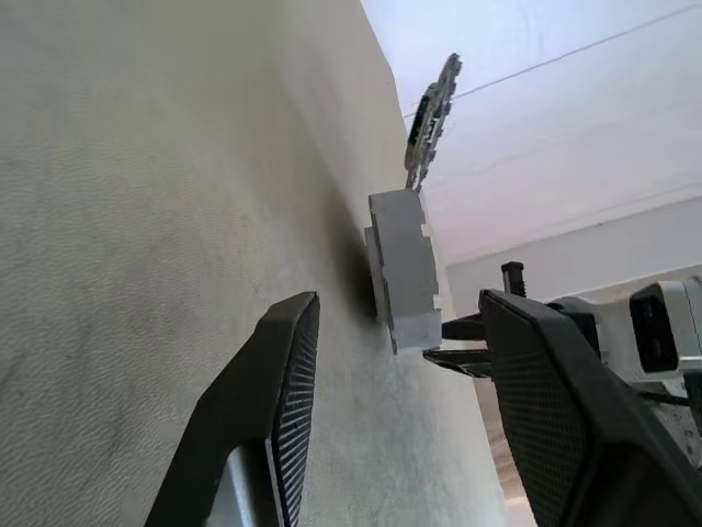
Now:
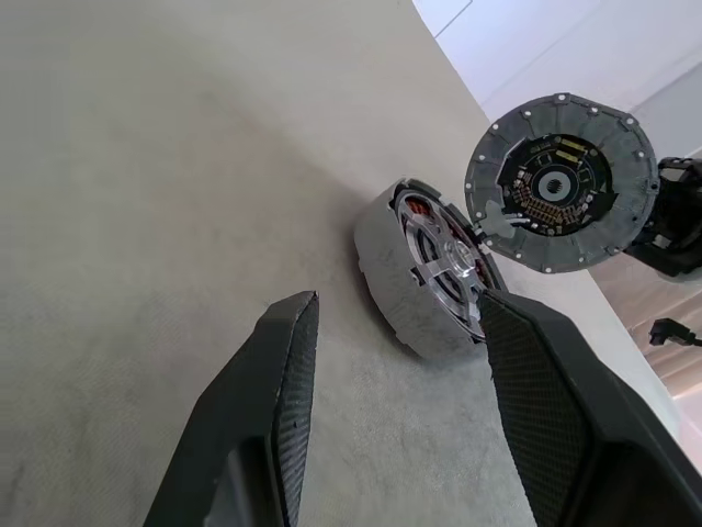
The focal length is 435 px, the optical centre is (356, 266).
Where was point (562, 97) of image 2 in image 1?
moved
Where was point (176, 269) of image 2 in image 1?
[190, 183]
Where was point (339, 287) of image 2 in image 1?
[311, 274]
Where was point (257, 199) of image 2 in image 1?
[265, 160]
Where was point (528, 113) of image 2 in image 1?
moved
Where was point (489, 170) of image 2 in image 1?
moved
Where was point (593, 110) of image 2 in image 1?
moved
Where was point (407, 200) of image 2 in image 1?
moved
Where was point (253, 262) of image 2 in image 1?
[251, 215]
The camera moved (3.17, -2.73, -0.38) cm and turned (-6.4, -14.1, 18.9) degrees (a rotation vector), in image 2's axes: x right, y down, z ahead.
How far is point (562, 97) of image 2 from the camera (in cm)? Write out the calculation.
Same point in image 1: it moved, so can't triangulate
Depth by eye ≈ 21.1 cm
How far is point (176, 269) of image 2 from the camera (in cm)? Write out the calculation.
Same point in image 1: (190, 183)
Lens distortion: small
Corrected for the turn = (190, 183) rotated by (6.4, 14.1, -18.9) degrees = (276, 179)
Parallax in x = 276 - 176 = 100 px
Pixels from centre = 276 - 356 = -80 px
Depth = (focal length * move right - pixels from centre * move ahead) / parallax = (435 * 3.17 - (-80) * (-0.38)) / 100 = (1378.95 - 30.4) / 100 = 1348.55 / 100 = 13.5 cm
